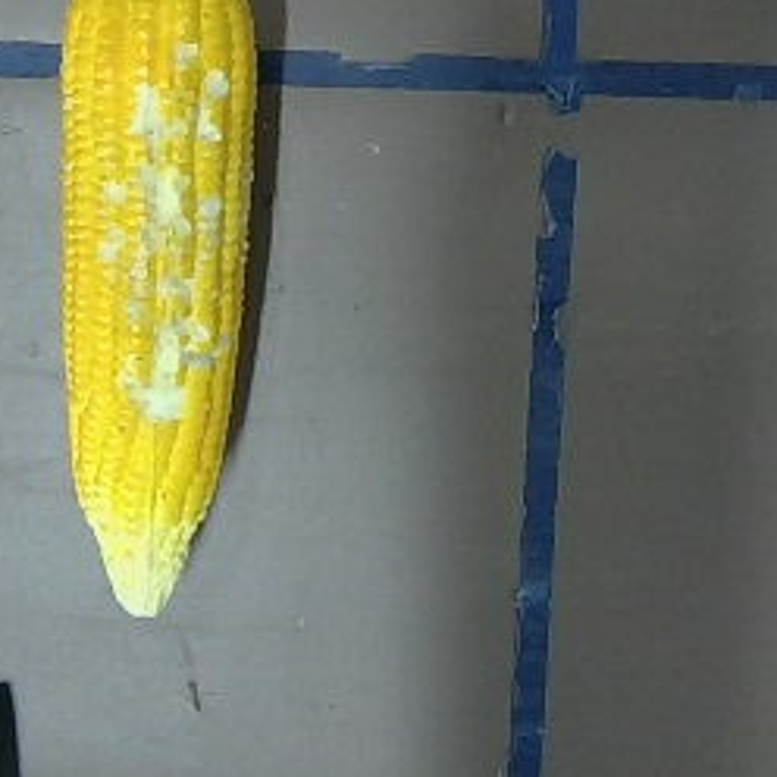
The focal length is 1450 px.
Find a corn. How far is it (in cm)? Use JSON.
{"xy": [158, 36], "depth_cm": 36.7}
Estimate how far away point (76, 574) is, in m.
0.439
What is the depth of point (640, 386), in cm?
42.3
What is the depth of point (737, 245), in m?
0.415
